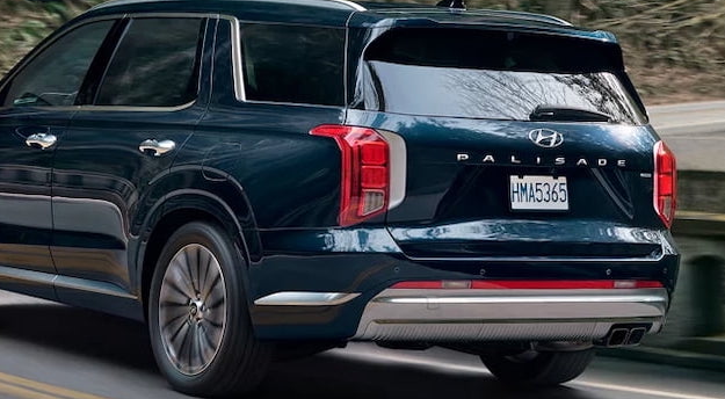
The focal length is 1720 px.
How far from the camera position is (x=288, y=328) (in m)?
7.56

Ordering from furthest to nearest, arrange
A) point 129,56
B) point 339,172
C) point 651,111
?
point 651,111
point 129,56
point 339,172

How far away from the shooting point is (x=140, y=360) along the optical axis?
934cm

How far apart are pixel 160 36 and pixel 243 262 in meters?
1.66

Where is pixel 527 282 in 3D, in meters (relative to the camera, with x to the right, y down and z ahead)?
(0.72, 0.36, 7.57)

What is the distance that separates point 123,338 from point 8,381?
1.78 meters

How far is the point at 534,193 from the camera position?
766 centimetres

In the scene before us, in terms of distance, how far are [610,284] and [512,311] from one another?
557 mm

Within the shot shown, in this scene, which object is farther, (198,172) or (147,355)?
(147,355)

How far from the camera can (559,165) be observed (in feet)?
25.3

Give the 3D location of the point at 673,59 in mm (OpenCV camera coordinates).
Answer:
(7141, -3214, 39922)

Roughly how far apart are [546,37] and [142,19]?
2285 millimetres

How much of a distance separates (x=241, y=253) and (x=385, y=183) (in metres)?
0.80

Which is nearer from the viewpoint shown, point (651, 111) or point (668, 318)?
point (668, 318)

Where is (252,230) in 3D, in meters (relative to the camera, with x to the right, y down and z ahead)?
(-0.49, 0.14, 7.66)

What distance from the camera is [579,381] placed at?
373 inches

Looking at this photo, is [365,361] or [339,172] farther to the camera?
[365,361]

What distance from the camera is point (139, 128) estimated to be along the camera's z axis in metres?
8.51

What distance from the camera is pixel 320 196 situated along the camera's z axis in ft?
24.3

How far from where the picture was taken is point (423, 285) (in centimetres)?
738

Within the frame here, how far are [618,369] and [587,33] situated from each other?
8.61 feet

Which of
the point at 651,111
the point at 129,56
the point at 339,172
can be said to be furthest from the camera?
the point at 651,111

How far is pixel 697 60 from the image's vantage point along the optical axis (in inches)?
1584
